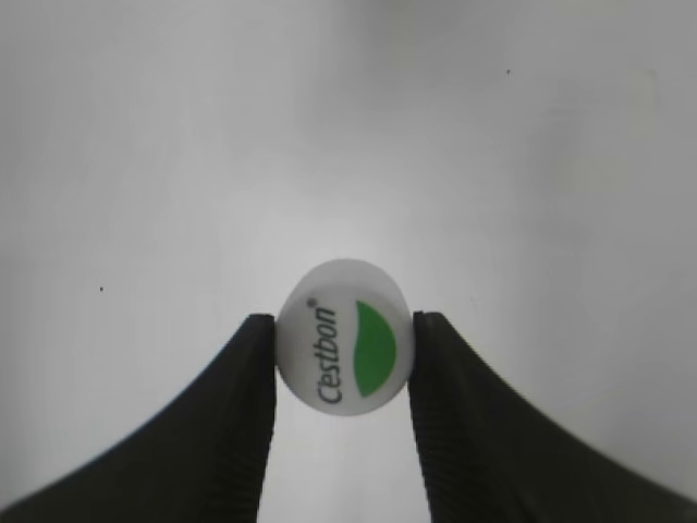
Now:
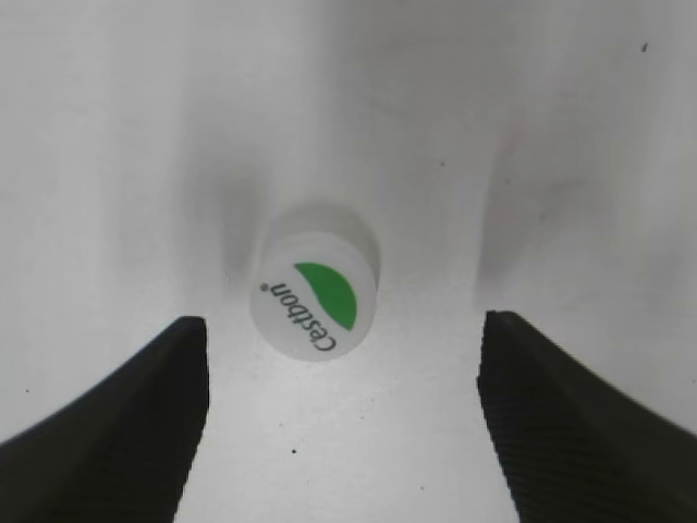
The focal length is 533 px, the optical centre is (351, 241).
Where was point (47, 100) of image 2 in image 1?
[182, 106]
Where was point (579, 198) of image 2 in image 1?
[484, 162]
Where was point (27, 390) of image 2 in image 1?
[156, 282]
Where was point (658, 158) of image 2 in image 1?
[526, 139]
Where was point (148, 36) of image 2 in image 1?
[242, 70]
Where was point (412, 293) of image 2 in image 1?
[390, 219]
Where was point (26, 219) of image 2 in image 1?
[165, 175]
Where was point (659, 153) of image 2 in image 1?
[527, 136]
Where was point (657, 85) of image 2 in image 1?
[523, 98]
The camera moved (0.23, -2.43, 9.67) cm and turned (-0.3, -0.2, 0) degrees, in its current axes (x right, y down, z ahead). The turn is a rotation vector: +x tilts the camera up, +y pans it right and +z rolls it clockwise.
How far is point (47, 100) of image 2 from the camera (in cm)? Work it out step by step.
In image 1: (182, 106)
Lens distortion: small
Without the rotation = (182, 106) rotated by (0.3, 0.2, 0) degrees = (184, 103)
Shift in x = 184 − 47 = 137 px
Pixels from centre = 184 − 351 = -167 px
Depth = (focal length × move right − pixels from centre × move ahead) ÷ shift = (533 × 0.23 − (-167) × 9.67) ÷ 137 = (122.59 − (-1614.89)) ÷ 137 = 1737.48 ÷ 137 = 12.7 cm
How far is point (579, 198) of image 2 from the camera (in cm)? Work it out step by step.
In image 1: (484, 162)
Lens distortion: small
Without the rotation = (484, 162) rotated by (0.3, 0.2, 0) degrees = (486, 159)
Shift in x = 486 − 579 = -93 px
Pixels from centre = 486 − 351 = 135 px
Depth = (focal length × move right − pixels from centre × move ahead) ÷ shift = (533 × 0.23 − 135 × 9.67) ÷ (-93) = (122.59 − 1305.45) ÷ (-93) = -1182.86 ÷ (-93) = 12.7 cm
